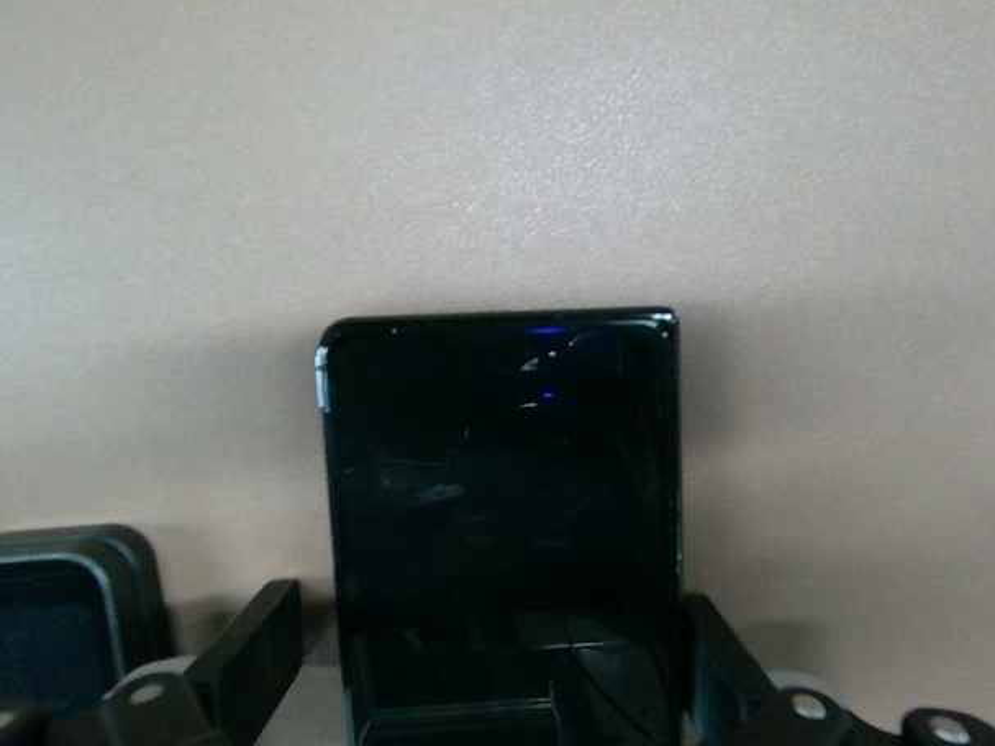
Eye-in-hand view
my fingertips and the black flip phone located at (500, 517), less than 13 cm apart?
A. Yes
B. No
A.
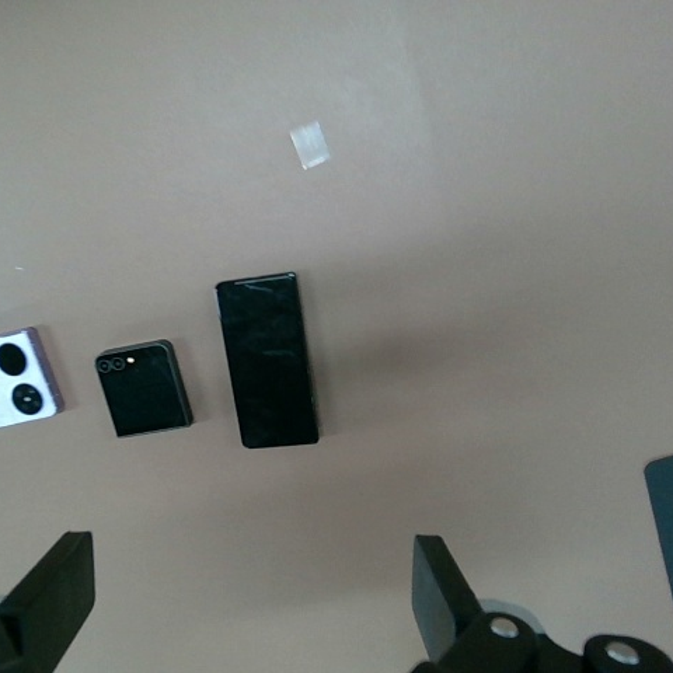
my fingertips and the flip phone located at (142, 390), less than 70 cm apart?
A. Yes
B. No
A.
